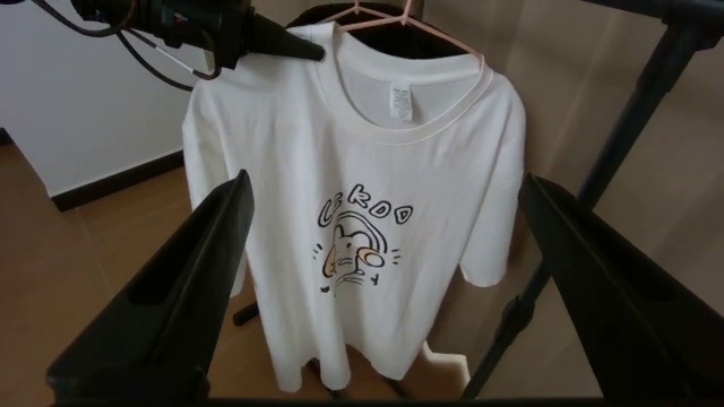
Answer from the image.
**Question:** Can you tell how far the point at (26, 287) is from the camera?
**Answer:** 4.2 feet

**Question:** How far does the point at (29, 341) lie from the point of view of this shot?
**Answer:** 3.8 feet

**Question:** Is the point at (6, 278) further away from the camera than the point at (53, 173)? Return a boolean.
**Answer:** false

